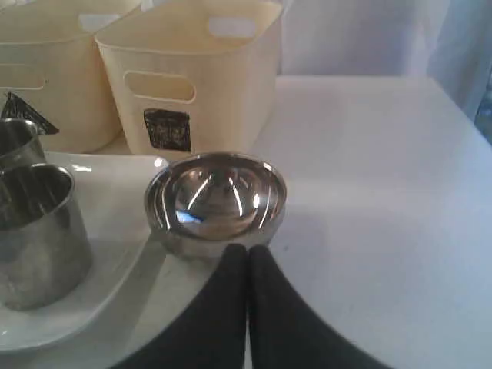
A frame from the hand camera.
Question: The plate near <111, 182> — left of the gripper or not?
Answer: Yes

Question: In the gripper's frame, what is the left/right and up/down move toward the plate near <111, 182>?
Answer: Left by 14.6 cm / down by 9.3 cm

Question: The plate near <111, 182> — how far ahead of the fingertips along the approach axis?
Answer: 29.7 cm

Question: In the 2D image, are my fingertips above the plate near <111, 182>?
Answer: No

